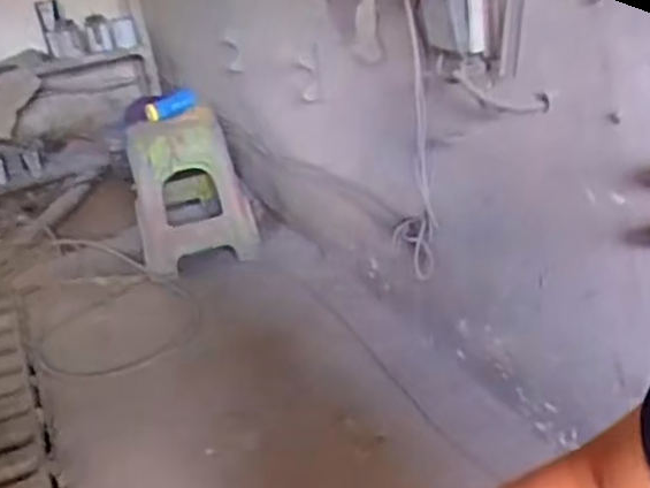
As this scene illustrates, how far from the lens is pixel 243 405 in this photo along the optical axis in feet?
6.069

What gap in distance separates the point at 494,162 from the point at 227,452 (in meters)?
0.888

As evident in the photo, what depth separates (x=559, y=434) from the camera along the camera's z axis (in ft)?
5.244

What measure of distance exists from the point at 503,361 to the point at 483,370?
0.112 m

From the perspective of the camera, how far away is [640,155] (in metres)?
1.130

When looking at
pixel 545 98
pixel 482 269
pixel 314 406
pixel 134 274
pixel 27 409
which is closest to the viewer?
pixel 545 98

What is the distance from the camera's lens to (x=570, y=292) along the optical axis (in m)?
1.436

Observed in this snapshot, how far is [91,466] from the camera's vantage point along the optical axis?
180.5 cm

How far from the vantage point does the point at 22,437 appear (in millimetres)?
2086

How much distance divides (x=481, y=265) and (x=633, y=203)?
41.9 cm

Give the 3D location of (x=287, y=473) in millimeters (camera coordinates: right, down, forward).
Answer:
(-84, 509, 1668)

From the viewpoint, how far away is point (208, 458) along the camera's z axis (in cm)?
169.2

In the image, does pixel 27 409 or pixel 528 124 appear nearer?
pixel 528 124

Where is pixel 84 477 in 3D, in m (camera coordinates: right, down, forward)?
(-0.576, 0.558, 1.791)

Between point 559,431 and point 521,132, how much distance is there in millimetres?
676

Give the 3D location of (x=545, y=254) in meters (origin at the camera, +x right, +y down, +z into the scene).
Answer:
(0.415, 0.021, 1.423)

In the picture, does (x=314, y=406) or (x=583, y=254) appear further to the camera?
(x=314, y=406)

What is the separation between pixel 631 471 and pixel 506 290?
1.190 meters

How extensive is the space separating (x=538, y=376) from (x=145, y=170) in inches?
61.27

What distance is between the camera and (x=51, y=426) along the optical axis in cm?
195.9

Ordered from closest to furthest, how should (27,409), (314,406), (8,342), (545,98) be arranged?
(545,98) < (314,406) < (27,409) < (8,342)

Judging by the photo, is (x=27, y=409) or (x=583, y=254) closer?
(x=583, y=254)

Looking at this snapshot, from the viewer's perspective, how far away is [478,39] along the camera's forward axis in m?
1.334
